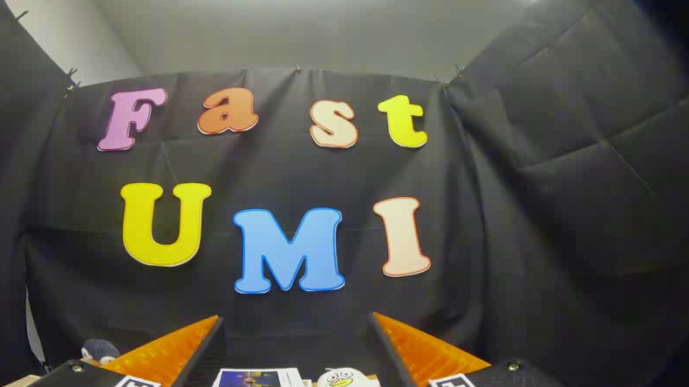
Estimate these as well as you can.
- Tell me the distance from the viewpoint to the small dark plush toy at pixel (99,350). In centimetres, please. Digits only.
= 37.5
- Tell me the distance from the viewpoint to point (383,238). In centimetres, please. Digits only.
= 100.2
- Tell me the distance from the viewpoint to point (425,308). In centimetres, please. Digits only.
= 91.5
